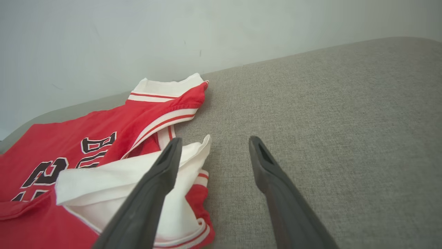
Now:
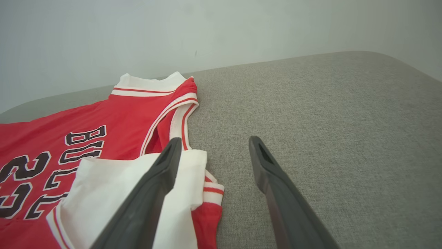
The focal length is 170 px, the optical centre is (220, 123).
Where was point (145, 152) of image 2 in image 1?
hidden
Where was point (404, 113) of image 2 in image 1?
out of view
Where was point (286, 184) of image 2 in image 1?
on the gripper
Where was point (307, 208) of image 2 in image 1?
on the gripper
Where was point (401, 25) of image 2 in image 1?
out of view
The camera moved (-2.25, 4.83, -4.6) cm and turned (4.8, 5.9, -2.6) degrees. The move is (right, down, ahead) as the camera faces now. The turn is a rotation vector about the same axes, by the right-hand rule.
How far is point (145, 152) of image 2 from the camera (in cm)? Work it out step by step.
In image 1: hidden, so can't triangulate
Estimated depth ≈ 18.3 cm
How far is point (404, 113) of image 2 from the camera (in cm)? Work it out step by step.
In image 1: out of view, so can't triangulate
Estimated depth ≈ 18.2 cm
